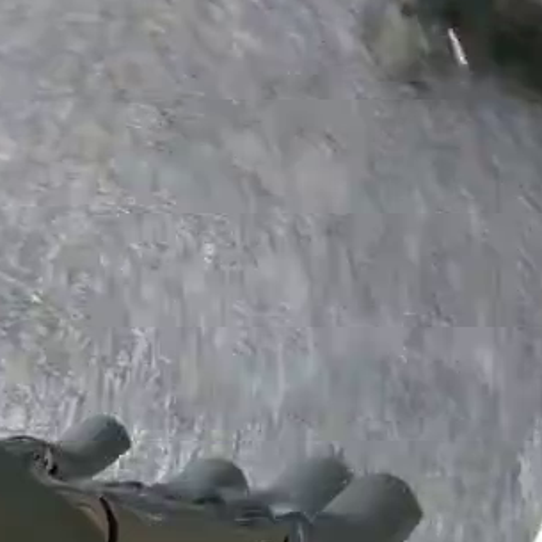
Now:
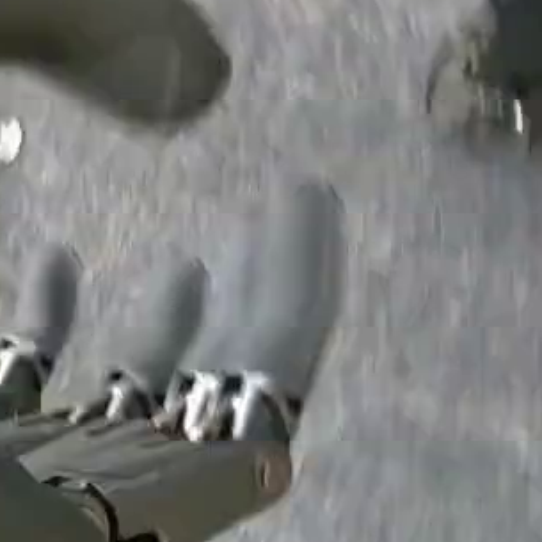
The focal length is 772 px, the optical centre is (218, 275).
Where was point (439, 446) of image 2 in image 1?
[410, 376]
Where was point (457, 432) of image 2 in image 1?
[426, 360]
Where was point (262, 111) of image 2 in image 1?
[209, 69]
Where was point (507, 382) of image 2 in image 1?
[468, 308]
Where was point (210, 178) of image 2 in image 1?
[165, 142]
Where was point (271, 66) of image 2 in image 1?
[213, 24]
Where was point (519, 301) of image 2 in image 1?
[474, 228]
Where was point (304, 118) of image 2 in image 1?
[252, 71]
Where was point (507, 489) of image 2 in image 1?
[477, 409]
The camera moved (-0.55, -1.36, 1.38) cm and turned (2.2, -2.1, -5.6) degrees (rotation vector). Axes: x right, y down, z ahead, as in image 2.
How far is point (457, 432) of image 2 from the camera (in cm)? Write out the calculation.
Match in image 1: (426, 360)
Lens distortion: small
Without the rotation = (426, 360) rotated by (-2.2, 2.1, 5.6) degrees = (447, 413)
Disparity in y = 413 - 432 = -19 px
Pixels from centre = 413 - 275 = 138 px
Depth = (focal length · move down - pixels from centre · move ahead) / disparity = (772 · (-1.36) - 138 · 1.38) / (-19) = (-1049.92 - 190.44) / (-19) = -1240.36 / (-19) = 65.3 cm
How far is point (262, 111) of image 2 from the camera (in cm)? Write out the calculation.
Match in image 1: (209, 69)
Lens distortion: small
Without the rotation = (209, 69) rotated by (-2.2, 2.1, 5.6) degrees = (256, 102)
Disparity in y = 102 - 111 = -9 px, too small to triangulate
Estimated depth ≈ 83.0 cm
